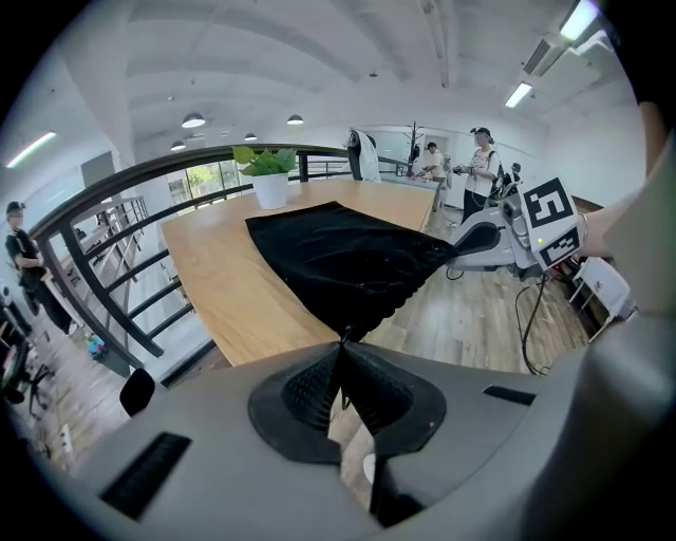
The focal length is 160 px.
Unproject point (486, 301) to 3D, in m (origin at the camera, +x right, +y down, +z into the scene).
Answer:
(1.338, 0.328, 1.131)

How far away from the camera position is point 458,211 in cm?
367.5

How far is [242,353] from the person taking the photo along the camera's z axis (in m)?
0.111

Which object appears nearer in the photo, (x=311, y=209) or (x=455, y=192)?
(x=311, y=209)

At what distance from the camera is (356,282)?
0.158m

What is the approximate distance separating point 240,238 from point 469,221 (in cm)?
39.5

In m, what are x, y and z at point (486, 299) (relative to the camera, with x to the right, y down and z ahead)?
(1.366, 0.315, 1.157)

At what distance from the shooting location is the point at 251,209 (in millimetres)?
427

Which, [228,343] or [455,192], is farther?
[455,192]

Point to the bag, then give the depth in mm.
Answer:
(349, 255), 194 mm

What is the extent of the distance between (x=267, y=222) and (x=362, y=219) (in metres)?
0.203

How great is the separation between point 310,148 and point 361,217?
1071 mm

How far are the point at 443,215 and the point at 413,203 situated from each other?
143.69 inches

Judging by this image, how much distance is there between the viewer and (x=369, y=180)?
4.050 ft

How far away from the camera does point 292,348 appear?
0.119 m

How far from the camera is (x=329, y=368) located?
0.088 meters

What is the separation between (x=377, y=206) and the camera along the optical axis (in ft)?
1.471
